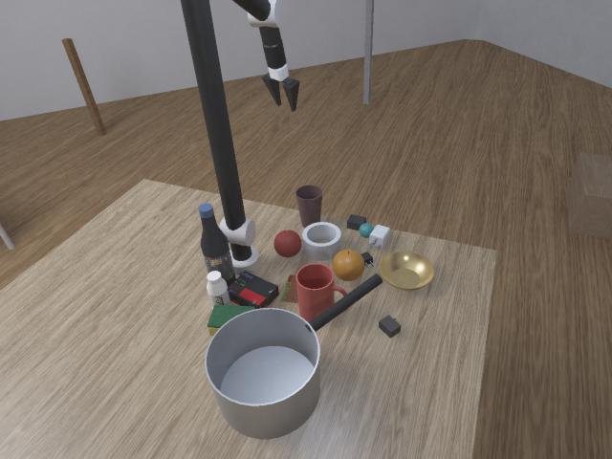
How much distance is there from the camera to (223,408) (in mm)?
735

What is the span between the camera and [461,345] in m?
0.873

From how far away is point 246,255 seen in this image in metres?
1.052

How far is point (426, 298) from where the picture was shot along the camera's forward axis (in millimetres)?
975

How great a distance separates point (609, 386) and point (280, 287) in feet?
4.080

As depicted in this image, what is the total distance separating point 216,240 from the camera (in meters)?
0.933

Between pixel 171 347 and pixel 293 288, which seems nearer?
pixel 171 347

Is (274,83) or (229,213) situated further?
(274,83)

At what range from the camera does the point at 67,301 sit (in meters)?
1.032

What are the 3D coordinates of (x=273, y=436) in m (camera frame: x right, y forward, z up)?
(-0.055, 0.743, -0.356)

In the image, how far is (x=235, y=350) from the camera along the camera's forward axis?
856 mm

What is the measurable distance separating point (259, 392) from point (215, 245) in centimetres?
31.8

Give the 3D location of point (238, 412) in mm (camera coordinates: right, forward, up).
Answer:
(-109, 701, -297)

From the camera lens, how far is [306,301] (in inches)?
35.10

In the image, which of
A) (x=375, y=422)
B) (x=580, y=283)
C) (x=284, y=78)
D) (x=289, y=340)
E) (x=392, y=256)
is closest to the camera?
(x=375, y=422)

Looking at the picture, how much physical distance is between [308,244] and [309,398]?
1.392 ft

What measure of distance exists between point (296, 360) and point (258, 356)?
79 millimetres
